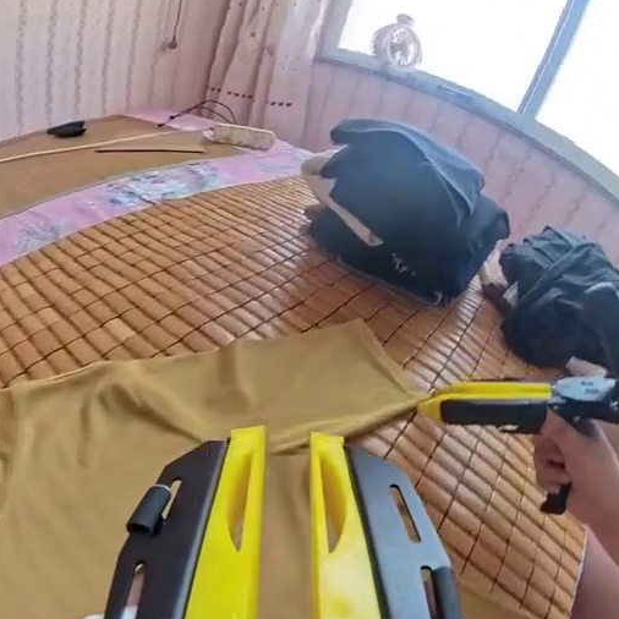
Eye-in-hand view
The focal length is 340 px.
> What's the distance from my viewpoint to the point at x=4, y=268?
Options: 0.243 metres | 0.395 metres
0.395 metres
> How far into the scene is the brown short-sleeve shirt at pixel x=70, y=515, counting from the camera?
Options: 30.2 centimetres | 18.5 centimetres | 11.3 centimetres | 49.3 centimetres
18.5 centimetres
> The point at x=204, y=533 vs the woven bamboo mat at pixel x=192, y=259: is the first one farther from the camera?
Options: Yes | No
No
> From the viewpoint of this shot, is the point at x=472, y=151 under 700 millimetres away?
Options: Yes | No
No
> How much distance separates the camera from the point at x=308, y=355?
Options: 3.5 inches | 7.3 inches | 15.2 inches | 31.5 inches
15.2 inches
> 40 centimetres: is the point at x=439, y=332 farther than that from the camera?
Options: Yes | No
Yes
